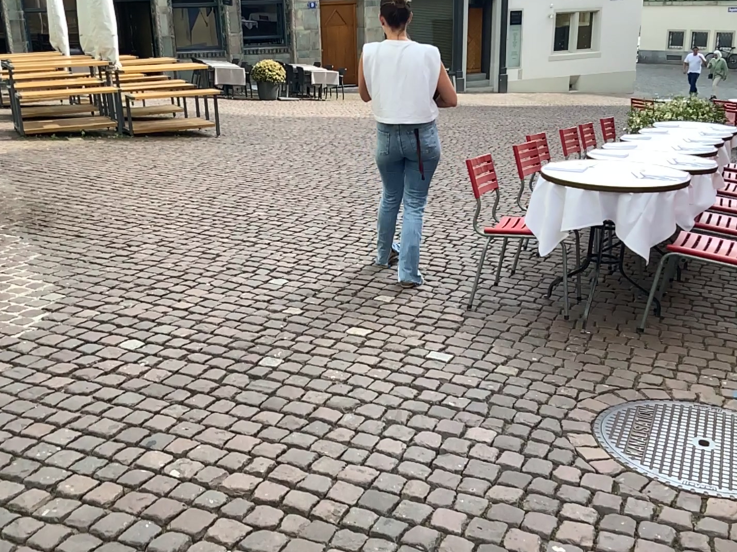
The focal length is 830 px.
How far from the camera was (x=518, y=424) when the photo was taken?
9.73 feet

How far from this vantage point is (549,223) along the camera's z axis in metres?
4.02

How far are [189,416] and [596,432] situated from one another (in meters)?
1.44

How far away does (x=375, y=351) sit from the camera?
360cm

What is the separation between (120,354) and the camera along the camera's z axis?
3.41m

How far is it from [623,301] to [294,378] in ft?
6.99

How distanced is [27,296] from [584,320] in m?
2.81

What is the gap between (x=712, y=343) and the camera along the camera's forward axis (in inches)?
155

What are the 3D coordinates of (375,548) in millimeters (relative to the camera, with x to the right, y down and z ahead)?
(19, 727, 2195)

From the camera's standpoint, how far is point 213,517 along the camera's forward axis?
7.51 feet

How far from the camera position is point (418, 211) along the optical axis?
4.64 meters

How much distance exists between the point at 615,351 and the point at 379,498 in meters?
1.74

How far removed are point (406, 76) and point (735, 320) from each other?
83.5 inches

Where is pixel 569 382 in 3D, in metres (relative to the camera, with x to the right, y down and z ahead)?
(0.82, 0.43, 3.37)

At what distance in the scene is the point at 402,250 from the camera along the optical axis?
472 cm

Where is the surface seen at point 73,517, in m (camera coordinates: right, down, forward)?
(-0.81, 0.67, 2.26)

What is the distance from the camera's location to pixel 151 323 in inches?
149
